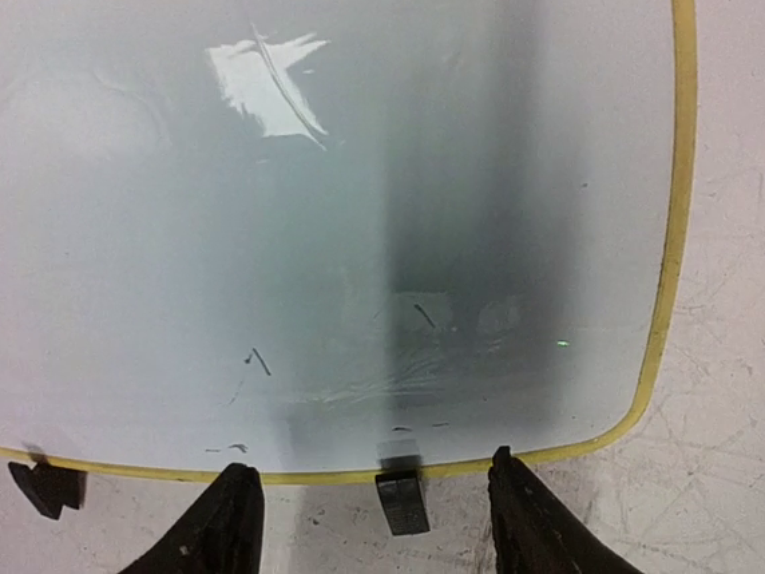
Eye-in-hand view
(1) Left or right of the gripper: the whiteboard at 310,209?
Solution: left
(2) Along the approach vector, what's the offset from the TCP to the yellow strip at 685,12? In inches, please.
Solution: 1.0 inches
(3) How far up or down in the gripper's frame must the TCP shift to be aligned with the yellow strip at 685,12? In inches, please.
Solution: up 4.0 inches
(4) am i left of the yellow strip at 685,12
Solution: yes
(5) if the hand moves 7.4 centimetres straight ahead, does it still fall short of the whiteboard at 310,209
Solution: no
